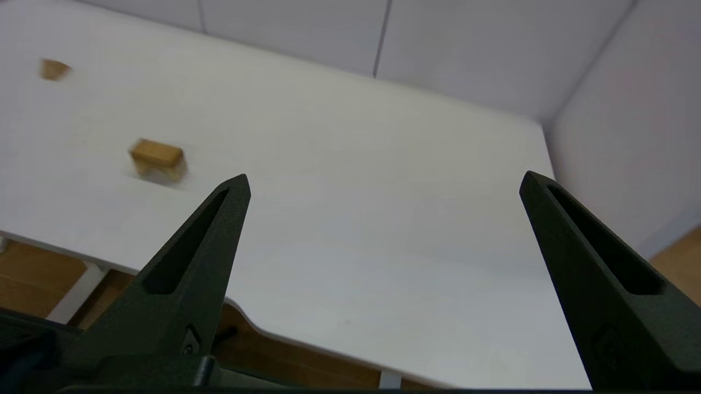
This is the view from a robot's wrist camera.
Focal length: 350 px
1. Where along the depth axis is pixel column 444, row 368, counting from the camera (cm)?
Looking through the camera, pixel column 444, row 368 is about 37.4 cm away.
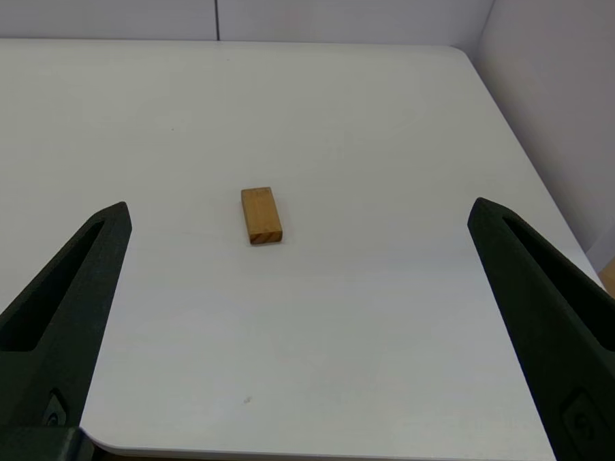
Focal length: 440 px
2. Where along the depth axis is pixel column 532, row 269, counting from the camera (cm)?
Looking through the camera, pixel column 532, row 269 is about 10.0 cm away.
